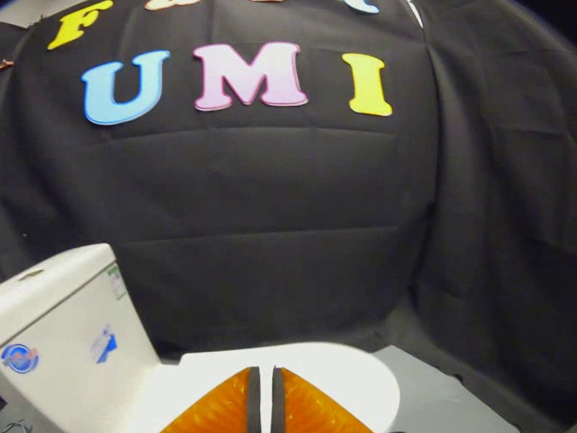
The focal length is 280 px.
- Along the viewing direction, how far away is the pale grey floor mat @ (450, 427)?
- About 43.6cm.
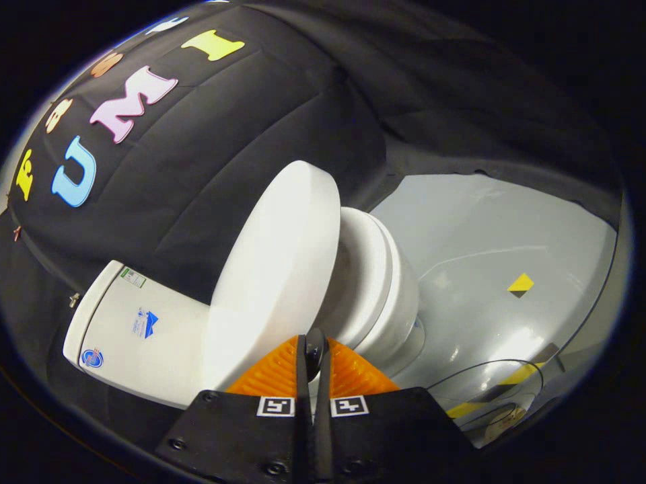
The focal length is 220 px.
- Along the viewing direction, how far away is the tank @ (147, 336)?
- About 28.8cm.
